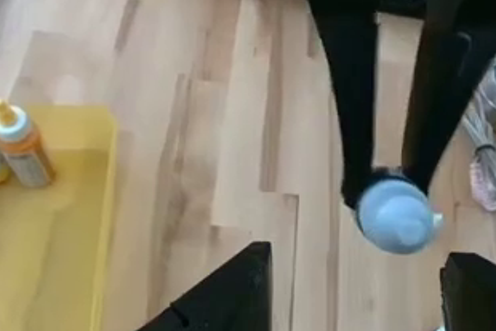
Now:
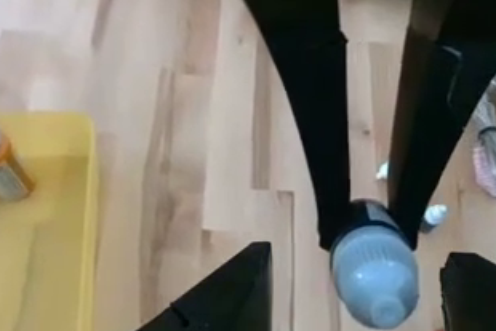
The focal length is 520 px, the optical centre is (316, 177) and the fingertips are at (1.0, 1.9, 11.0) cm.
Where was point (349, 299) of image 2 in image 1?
[374, 233]
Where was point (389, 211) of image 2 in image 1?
[406, 174]
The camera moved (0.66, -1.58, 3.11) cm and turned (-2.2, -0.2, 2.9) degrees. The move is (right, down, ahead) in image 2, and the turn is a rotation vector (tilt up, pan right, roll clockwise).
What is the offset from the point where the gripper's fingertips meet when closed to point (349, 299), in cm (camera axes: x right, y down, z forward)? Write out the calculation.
Match in image 1: (374, 233)
Lens distortion: small
Without the rotation = (374, 233) rotated by (2.2, 0.2, -2.9) degrees = (378, 210)
Disparity in y = 210 − 299 = -89 px
Pixels from centre = 210 − 177 = 33 px
Depth = (focal length × move down − pixels from centre × move ahead) ÷ disparity = (520 × (-1.58) − 33 × 3.11) ÷ (-89) = (-821.6 − 102.63) ÷ (-89) = -924.23 ÷ (-89) = 10.4 cm
Right of the camera = (x − centre x) × depth ÷ focal length = (349 − 316) × 10.4 ÷ 520 = 0.7 cm
Down from the camera = (y − centre y) × depth ÷ focal length = (299 − 177) × 10.4 ÷ 520 = 2.4 cm
Offset = (right, down, depth) − fingertips = (0.7, 2.4, 10.4) − (1.0, 1.9, 11.0) = (-0.3, 0.5, -0.6) cm
Between the fingers? yes
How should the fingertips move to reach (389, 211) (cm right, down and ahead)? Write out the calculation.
Match in image 1: (406, 174)
Lens distortion: small
Without the rotation = (406, 174) rotated by (2.2, 0.2, -2.9) degrees = (407, 149)
Disparity in y = 149 − 211 = -62 px
Pixels from centre = 149 − 177 = -28 px
Depth = (focal length × move down − pixels from centre × move ahead) ÷ disparity = (520 × (-1.58) − (-28) × 3.11) ÷ (-62) = (-821.6 − (-87.08)) ÷ (-62) = -734.52 ÷ (-62) = 11.8 cm
Right of the camera = (x − centre x) × depth ÷ focal length = (389 − 316) × 11.8 ÷ 520 = 1.7 cm
Down from the camera = (y − centre y) × depth ÷ focal length = (211 − 177) × 11.8 ÷ 520 = 0.8 cm
Offset = (right, down, depth) − fingertips = (1.7, 0.8, 11.8) − (1.0, 1.9, 11.0) = (0.7, -1.1, 0.8) cm
Between the fingers? maybe
